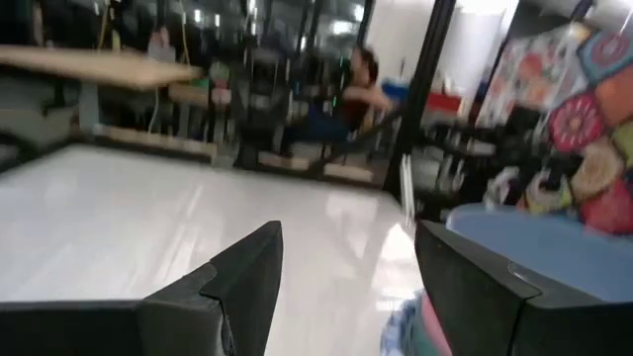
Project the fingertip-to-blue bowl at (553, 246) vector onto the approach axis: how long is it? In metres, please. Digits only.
0.147
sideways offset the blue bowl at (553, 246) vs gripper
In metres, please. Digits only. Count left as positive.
-0.195
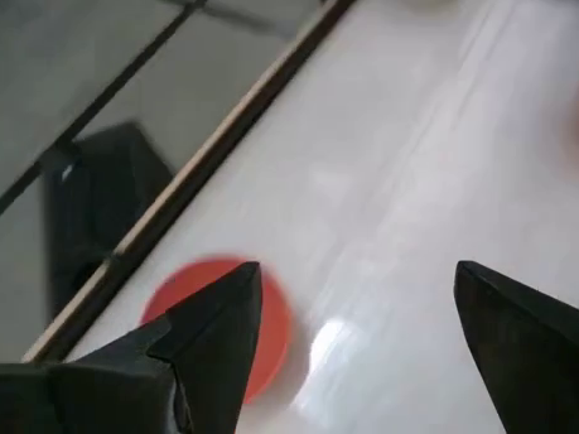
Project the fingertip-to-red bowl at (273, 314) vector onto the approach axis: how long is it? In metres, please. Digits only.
0.259
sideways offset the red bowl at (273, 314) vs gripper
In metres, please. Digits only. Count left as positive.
+0.059
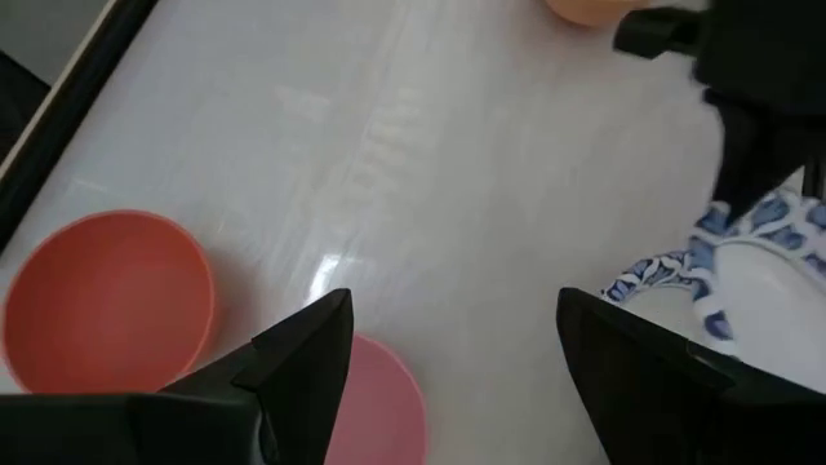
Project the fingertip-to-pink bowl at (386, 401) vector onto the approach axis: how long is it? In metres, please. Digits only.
0.180
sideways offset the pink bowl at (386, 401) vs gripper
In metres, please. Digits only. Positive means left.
+0.036
